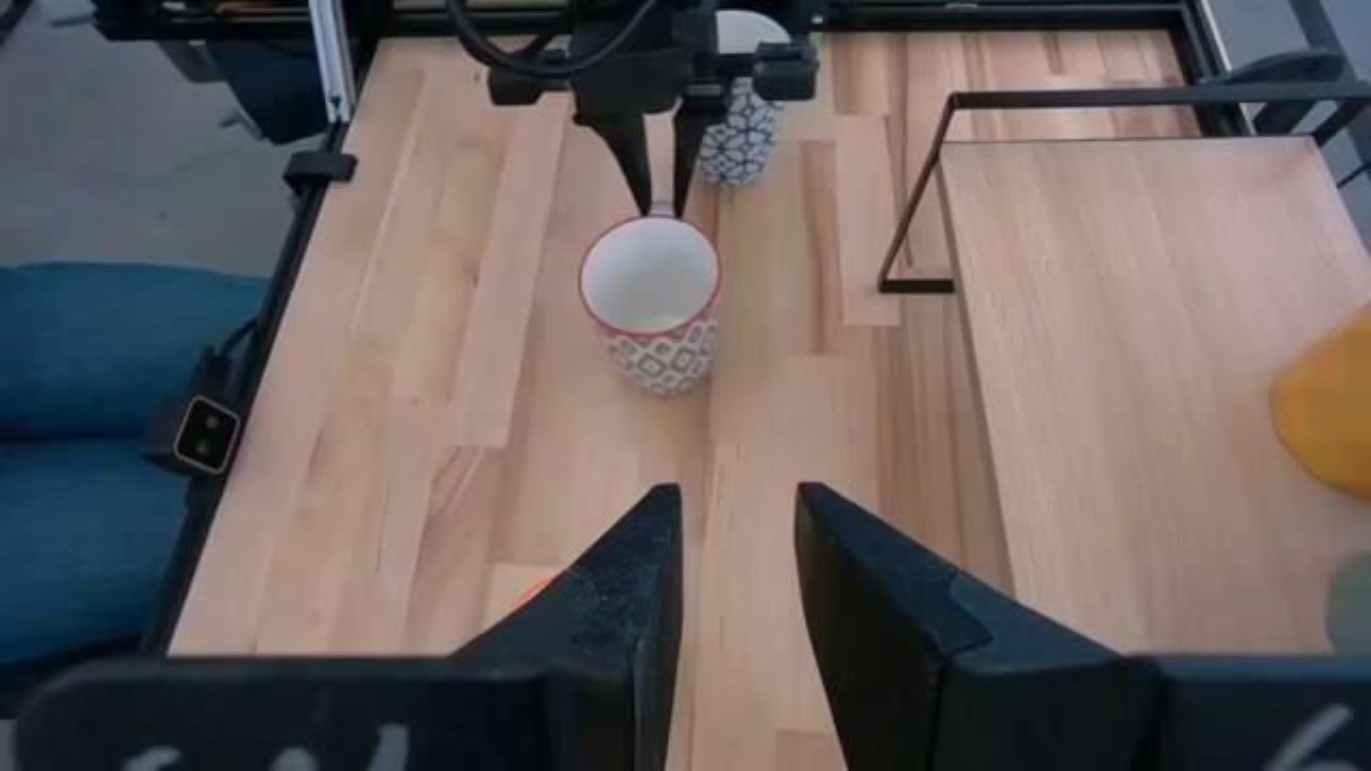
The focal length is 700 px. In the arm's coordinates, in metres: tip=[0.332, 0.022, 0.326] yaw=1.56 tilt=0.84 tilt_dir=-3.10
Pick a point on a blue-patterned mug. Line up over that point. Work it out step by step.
Blue-patterned mug: pixel (744, 133)
Going straight down, the gripper lands at: (733, 684)
Offset right in the image ≈ 0.021 m
Offset up in the image ≈ 0.362 m
Image right, in the arm's axes = (cos(yaw), sin(yaw)) = (cos(1.56), sin(1.56)) = (0.011, 1.000)
Image up, in the arm's axes = (-sin(yaw), cos(yaw)) = (-1.000, 0.011)
Move = offset right × image right + offset up × image up = 0.021 × (0.011, 1.000) + 0.362 × (-1.000, 0.011) = (-0.362, 0.025) m
New position = tip + move = (0.332, 0.022) + (-0.362, 0.025) = (-0.030, 0.047) m
Length of the move = √((-0.362)² + 0.025²) = 0.363 m
Lined up to begin with (within 0.02 m)? 0.363 ≥ 0.02, so no
